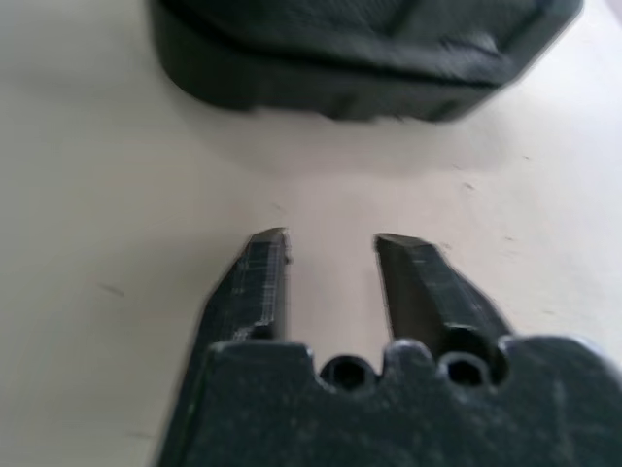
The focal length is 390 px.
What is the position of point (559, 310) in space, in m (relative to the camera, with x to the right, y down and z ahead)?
(0.100, 0.032, 0.151)

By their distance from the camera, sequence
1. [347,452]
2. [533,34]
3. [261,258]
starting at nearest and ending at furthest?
[347,452] < [261,258] < [533,34]

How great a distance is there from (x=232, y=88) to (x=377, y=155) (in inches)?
2.36

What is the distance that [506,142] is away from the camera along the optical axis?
0.183m

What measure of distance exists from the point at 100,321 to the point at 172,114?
6.6 cm

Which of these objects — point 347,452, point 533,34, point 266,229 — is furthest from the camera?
point 533,34

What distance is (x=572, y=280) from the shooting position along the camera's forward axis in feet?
0.526

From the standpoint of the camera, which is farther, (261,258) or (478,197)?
(478,197)

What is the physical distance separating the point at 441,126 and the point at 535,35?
47 mm

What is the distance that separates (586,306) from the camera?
0.157 m

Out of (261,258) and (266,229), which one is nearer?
(261,258)

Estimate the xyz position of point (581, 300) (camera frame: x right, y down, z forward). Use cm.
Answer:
(11.4, 2.9, 15.8)

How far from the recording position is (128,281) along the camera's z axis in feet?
0.313

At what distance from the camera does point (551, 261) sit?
16.1cm

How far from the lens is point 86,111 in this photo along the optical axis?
11.1 cm

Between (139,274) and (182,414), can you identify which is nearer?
(182,414)

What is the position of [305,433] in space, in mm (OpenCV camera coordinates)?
(0, 26, 49)

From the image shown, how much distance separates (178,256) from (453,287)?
68 mm

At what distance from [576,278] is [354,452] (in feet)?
0.520

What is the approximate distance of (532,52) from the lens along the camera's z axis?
0.145 metres

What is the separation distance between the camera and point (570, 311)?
0.501 feet

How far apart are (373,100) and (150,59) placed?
0.077 m

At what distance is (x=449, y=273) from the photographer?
2.98 inches
